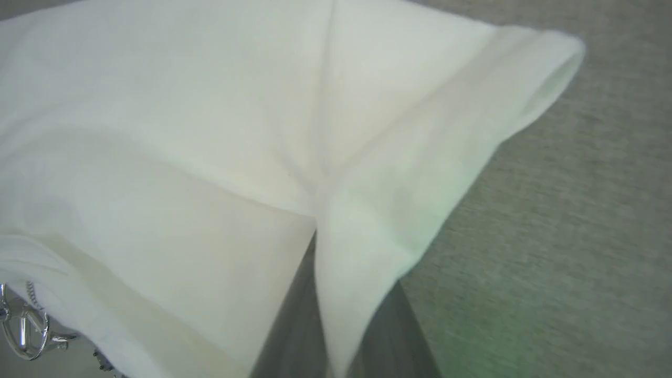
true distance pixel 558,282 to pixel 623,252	2.1 centimetres.
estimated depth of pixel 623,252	7.2 centimetres.
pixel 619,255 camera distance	7.2 centimetres.
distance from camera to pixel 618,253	7.2 centimetres.
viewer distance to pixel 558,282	7.4 centimetres.
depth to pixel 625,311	7.1 centimetres.
